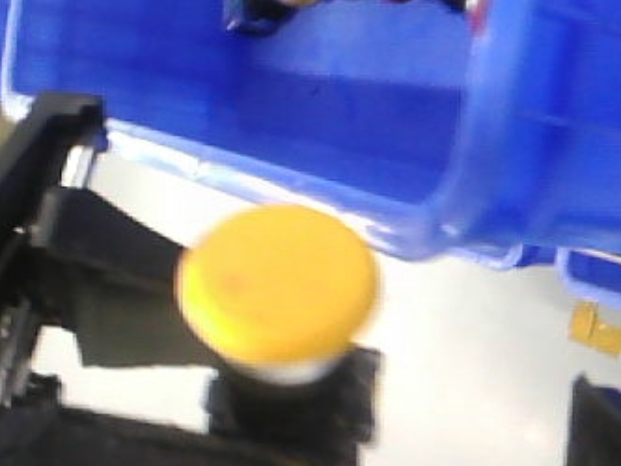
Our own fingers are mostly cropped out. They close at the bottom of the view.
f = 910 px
The Euclidean distance from the gripper fingertips to the held button seen at (276, 280) is 6 centimeters.
